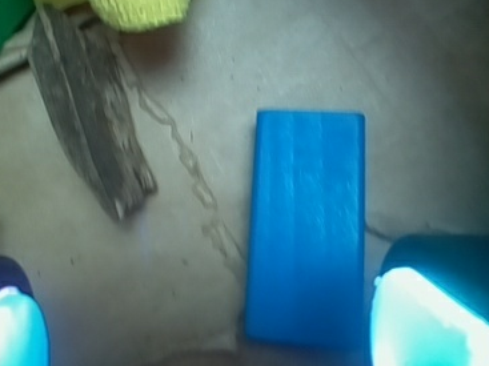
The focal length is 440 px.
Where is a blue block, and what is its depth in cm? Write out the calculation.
Location: (305, 248)
Edge pixels: (302, 345), (314, 112)
Size in pixels = sqrt((314 - 302)^2 + (345 - 112)^2) = 233 px
Real size ≈ 6.0 cm
Depth = focal length * real size / size in pixels = 440 * 6.0 / 233 = 11.3 cm
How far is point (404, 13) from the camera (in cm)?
12.8
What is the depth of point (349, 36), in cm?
13.6
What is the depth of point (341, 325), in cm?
10.8
